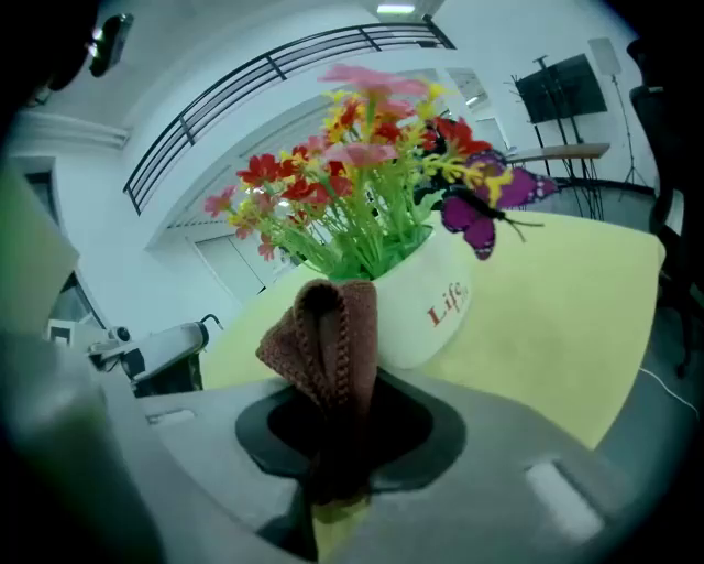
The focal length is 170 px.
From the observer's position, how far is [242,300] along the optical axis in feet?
12.132

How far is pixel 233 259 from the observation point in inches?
159.80

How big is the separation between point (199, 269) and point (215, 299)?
2.272 ft

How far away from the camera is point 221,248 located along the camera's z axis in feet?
12.218

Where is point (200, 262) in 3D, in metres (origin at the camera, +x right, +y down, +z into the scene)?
(-3.178, -0.435, 2.698)

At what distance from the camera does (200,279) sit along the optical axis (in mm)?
2548

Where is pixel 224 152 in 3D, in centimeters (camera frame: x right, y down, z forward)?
(-158.8, -161.3, 140.4)

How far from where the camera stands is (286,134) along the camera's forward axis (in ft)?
7.055

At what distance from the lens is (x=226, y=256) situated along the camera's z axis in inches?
149.56

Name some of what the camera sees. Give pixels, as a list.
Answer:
- white flower pot (429,310)

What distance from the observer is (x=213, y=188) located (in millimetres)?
2214

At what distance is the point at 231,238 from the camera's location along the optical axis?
431.0cm
